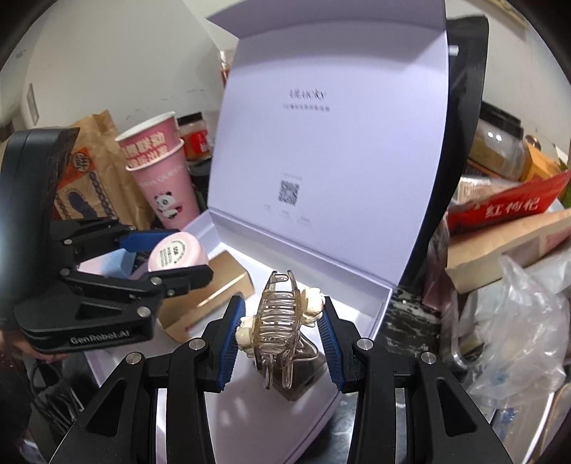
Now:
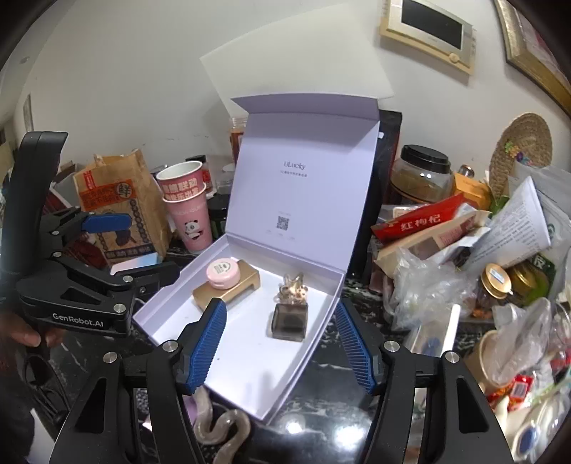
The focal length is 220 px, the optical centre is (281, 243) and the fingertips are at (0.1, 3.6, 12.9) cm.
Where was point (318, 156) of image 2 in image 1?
[348, 76]
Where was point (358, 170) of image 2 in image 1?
[423, 101]
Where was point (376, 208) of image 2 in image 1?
[453, 171]
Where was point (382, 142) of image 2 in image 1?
[457, 61]
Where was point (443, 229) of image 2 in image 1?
[555, 228]
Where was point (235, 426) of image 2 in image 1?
out of view
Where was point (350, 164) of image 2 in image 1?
[406, 88]
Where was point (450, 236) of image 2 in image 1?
[559, 238]
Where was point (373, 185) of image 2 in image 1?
[450, 128]
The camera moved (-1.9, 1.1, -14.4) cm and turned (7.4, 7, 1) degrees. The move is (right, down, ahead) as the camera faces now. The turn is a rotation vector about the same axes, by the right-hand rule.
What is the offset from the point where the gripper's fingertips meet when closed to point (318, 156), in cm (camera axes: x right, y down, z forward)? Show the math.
In image 1: (348, 76)
Lens distortion: too large to triangulate
Depth ≈ 29.7 cm
Right of the camera ≈ 5.3 cm
Down from the camera ≈ -12.6 cm
From the fingertips = (right, down, depth) − fingertips = (5.3, -12.6, 29.7) − (0.1, 3.6, 12.9) = (5.2, -16.2, 16.8) cm
Between the fingers? no
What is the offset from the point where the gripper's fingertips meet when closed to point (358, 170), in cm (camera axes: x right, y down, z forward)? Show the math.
In image 1: (423, 101)
Lens distortion: too large to triangulate
Depth ≈ 27.4 cm
Right of the camera ≈ 10.4 cm
Down from the camera ≈ -9.9 cm
From the fingertips = (right, down, depth) − fingertips = (10.4, -9.9, 27.4) − (0.1, 3.6, 12.9) = (10.3, -13.5, 14.5) cm
Between the fingers? no
